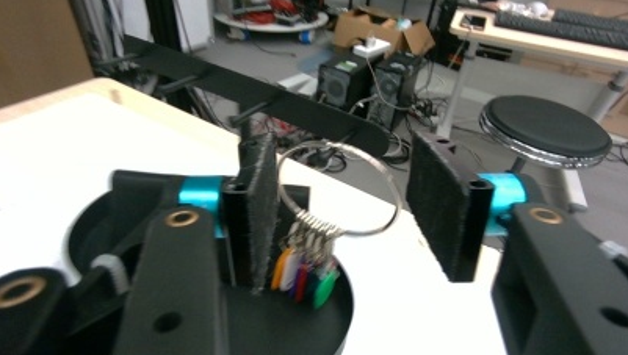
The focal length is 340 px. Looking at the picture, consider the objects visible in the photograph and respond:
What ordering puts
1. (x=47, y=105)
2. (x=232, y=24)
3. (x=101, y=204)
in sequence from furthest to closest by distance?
(x=232, y=24) > (x=47, y=105) > (x=101, y=204)

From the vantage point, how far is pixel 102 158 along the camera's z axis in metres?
0.46

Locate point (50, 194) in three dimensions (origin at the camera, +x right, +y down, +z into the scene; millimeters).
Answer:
(-314, 21, 404)

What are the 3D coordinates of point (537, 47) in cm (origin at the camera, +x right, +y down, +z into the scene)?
(69.3, -40.2, 104.1)

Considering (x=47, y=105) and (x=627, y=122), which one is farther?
(x=627, y=122)

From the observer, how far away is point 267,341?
0.29 m

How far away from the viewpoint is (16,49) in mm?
1478

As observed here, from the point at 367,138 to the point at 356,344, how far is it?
187mm

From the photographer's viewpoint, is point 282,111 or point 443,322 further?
point 443,322

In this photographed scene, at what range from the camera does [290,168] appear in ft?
1.64

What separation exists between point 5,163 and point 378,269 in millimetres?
492

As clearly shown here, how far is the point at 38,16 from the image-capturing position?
1.49 m

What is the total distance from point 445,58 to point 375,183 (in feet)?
4.98

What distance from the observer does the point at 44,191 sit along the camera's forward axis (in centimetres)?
40.8

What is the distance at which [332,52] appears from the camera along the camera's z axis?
265.0cm

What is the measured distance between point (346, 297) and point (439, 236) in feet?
0.74

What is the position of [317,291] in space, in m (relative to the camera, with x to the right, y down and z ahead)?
(0.003, 0.105, 0.310)

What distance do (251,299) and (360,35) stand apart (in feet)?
7.74

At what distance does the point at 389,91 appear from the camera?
1627 millimetres

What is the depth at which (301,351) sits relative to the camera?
283 mm

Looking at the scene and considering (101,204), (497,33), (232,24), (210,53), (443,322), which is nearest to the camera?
(443,322)

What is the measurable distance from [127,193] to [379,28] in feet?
7.48
